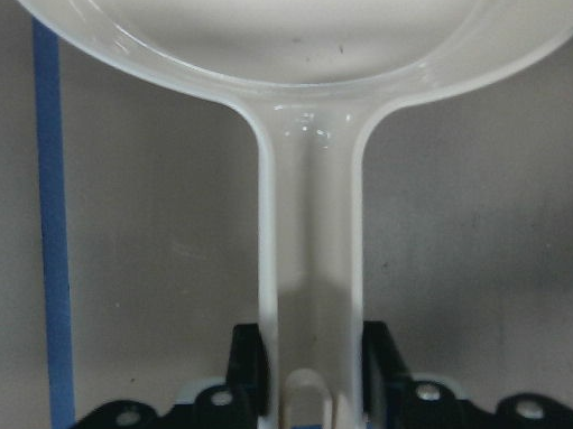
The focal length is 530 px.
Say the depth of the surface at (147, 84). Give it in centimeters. 21.1
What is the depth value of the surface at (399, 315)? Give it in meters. 0.226
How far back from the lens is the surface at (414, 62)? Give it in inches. 7.4
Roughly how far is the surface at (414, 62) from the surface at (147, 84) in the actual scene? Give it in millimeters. 104
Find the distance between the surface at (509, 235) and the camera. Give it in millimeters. 230
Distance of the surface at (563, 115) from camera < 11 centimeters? No.
